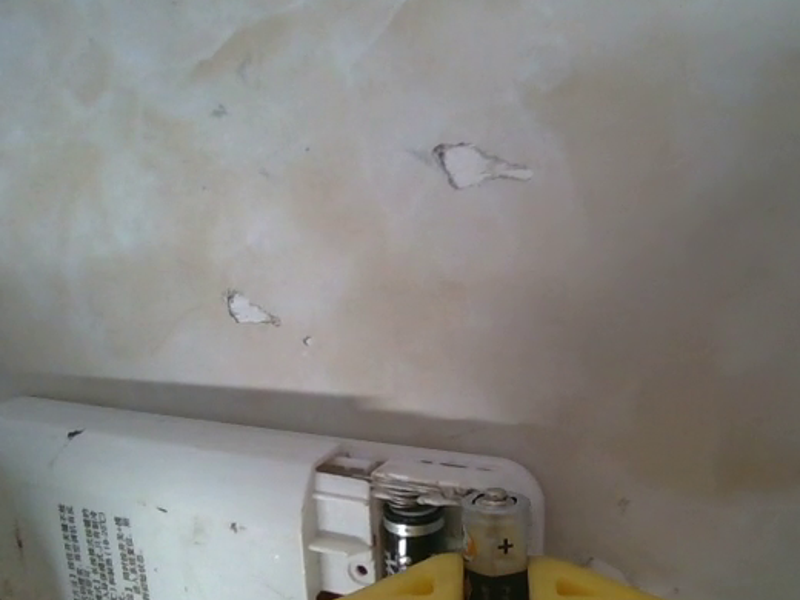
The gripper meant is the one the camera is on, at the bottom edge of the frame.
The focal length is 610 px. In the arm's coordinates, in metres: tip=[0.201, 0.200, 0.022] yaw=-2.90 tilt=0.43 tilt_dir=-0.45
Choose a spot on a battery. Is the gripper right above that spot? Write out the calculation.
Battery: at (411, 525)
Going straight down, the gripper lands at: (496, 587)
Error right in the picture ≈ -0.013 m
Error up in the picture ≈ 0.008 m
Picture right, in the arm's axes = (cos(yaw), sin(yaw)) = (cos(-2.90), sin(-2.90)) = (-0.971, -0.239)
Picture up, in the arm's axes = (-sin(yaw), cos(yaw)) = (0.239, -0.971)
Move = error right * picture right + error up * picture up = -0.013 * (-0.971, -0.239) + 0.008 * (0.239, -0.971) = (0.015, -0.005) m
Goal = tip + move = (0.201, 0.200) + (0.015, -0.005) = (0.216, 0.195) m
Distance to move = sqrt(0.015^2 + (-0.005)^2) = 0.016 m
Lined up (within 0.02 m)? 0.016 < 0.02, so yes
